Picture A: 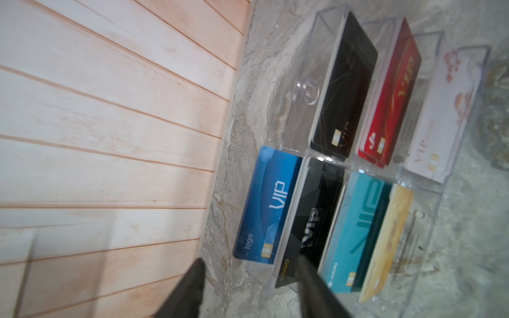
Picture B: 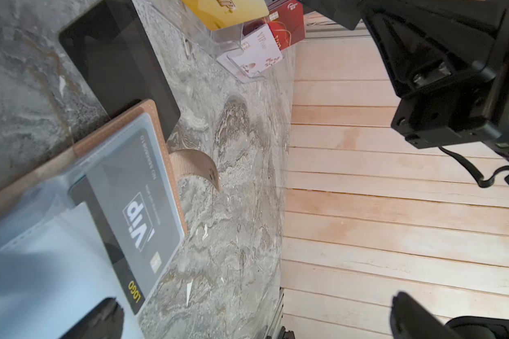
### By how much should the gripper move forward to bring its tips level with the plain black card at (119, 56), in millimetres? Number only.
92

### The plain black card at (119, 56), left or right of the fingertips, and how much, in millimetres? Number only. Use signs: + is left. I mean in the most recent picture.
70

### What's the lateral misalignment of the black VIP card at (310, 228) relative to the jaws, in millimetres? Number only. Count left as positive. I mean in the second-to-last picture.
-50

